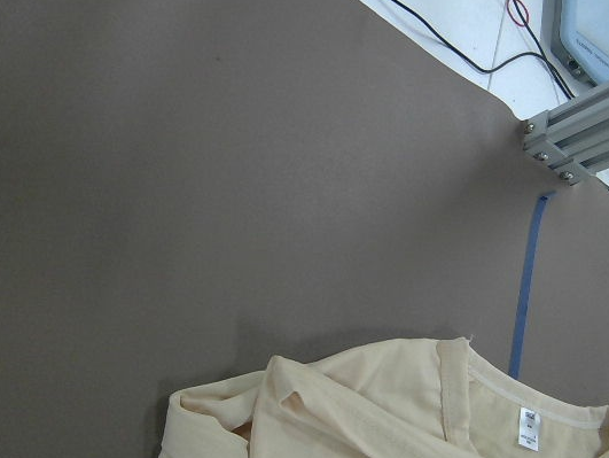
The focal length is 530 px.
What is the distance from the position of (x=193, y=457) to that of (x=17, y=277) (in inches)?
4.60

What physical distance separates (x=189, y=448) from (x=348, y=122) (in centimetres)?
22.5

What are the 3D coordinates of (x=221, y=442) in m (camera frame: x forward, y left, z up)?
(0.262, 0.041, -0.105)

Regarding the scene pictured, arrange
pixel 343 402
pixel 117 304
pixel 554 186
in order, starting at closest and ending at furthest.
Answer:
pixel 117 304, pixel 343 402, pixel 554 186

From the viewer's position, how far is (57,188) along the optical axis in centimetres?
26.5

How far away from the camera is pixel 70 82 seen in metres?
0.283

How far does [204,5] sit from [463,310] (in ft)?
0.865

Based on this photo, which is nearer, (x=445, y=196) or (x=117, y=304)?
(x=117, y=304)

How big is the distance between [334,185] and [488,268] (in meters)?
0.138

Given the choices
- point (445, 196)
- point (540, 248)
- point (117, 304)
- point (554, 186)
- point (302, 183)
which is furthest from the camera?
point (554, 186)

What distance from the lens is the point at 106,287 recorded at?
10.36 inches

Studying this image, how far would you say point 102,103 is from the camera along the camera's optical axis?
0.287m

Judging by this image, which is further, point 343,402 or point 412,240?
point 412,240

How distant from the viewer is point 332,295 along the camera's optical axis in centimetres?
32.2

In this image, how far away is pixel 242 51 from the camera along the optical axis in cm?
33.9

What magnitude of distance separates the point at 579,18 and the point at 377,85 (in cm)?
49.2

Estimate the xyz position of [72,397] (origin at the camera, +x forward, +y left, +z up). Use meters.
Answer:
(0.243, 0.105, -0.076)

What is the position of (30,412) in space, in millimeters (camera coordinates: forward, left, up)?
(234, 119, -80)

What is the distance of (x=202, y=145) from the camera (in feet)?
1.012

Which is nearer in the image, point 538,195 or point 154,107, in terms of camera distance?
point 154,107

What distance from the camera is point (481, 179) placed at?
1.354 feet

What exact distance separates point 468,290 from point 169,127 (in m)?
0.229

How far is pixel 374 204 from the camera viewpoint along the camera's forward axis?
1.169ft
